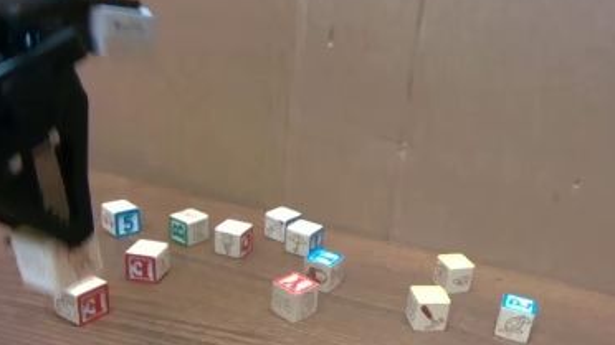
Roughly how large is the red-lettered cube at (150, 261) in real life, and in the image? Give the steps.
Actual size ≈ 3.8 cm
Opposite edges: (126, 261), (169, 261)
Apparent size = 169 - 126 = 43 px
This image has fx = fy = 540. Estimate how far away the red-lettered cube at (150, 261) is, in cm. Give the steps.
Depth = focal length * actual size / apparent size = 540 * 3.8 / 43 = 47.7 cm
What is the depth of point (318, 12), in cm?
59.4
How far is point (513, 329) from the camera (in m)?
0.48
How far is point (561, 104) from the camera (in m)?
0.54
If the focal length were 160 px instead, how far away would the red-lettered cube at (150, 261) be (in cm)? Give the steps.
Depth = focal length * actual size / apparent size = 160 * 3.8 / 43 = 14.1 cm
